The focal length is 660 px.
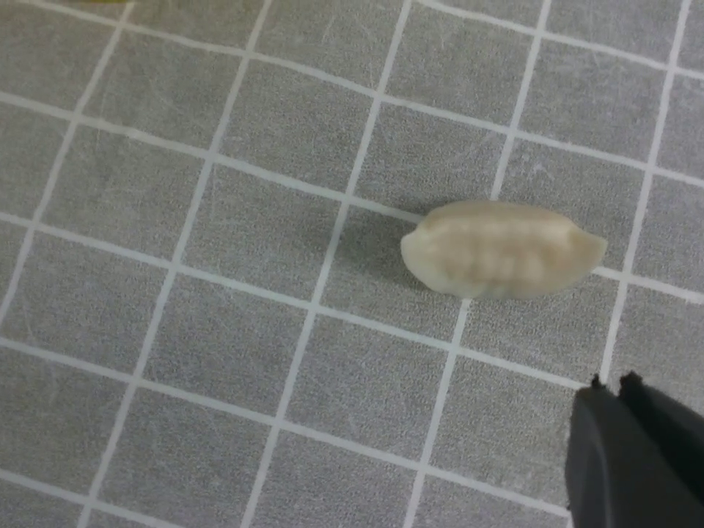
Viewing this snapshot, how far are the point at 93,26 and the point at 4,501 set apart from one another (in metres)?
0.162

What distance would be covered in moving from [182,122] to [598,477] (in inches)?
7.32

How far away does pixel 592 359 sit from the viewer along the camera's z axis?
21.5 cm

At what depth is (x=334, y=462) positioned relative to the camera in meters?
0.207

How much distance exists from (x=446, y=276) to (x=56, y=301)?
0.126 meters

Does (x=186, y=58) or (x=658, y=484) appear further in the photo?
(x=186, y=58)

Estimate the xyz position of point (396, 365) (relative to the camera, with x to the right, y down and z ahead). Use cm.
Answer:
(1.4, 3.3, 21.4)

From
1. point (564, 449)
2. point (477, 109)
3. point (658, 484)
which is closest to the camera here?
point (658, 484)

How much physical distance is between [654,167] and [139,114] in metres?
0.177

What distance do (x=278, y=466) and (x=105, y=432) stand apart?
5.5cm

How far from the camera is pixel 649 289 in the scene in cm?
22.0

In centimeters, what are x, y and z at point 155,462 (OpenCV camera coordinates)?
(-6.1, 6.2, 20.8)

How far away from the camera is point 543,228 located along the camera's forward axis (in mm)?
201

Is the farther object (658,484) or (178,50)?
(178,50)

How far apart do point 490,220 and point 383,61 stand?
0.243 ft

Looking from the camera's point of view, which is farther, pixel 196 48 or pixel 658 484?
pixel 196 48

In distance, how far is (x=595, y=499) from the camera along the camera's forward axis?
8.1 cm

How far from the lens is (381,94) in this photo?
23.4cm

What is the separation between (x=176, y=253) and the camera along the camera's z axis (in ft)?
0.724

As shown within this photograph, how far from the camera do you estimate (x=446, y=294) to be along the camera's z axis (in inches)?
8.63

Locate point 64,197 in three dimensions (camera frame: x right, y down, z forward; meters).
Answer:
(-0.096, -0.022, 0.223)

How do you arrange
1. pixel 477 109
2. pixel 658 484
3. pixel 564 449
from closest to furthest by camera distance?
pixel 658 484 < pixel 564 449 < pixel 477 109

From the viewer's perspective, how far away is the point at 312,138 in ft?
0.753
